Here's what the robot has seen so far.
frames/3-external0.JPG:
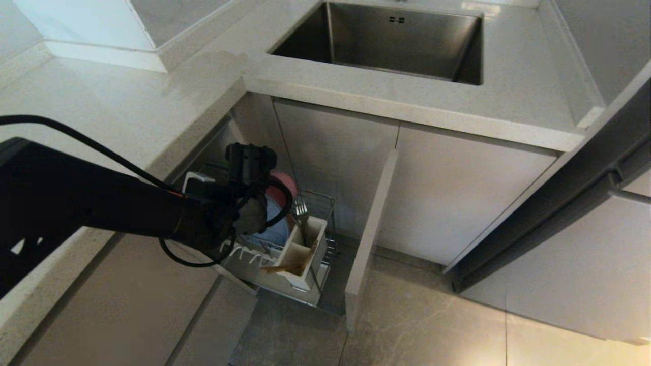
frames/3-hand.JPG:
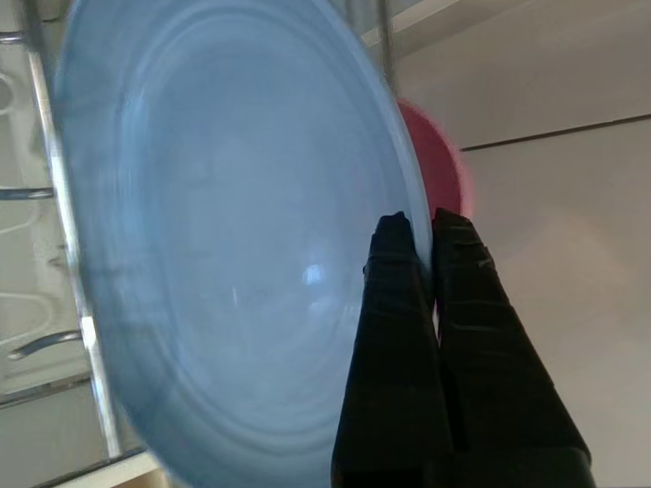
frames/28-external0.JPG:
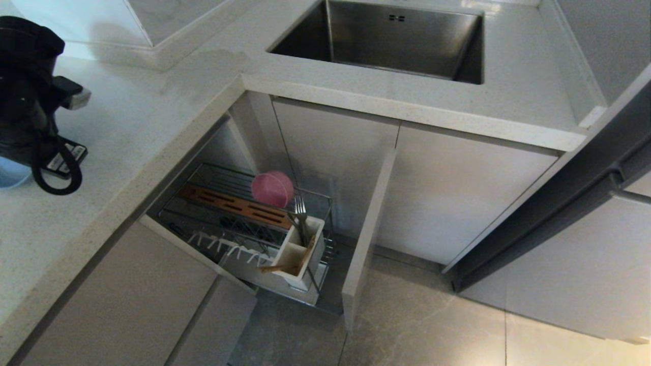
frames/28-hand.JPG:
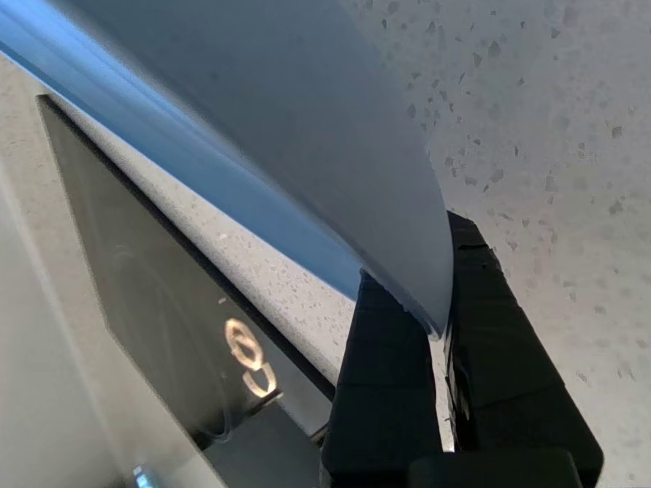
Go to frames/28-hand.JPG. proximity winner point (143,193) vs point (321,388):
point (321,388)
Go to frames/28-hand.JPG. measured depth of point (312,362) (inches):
10.0
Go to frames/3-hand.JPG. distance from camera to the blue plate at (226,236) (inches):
7.9
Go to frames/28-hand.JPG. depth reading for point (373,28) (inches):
5.6
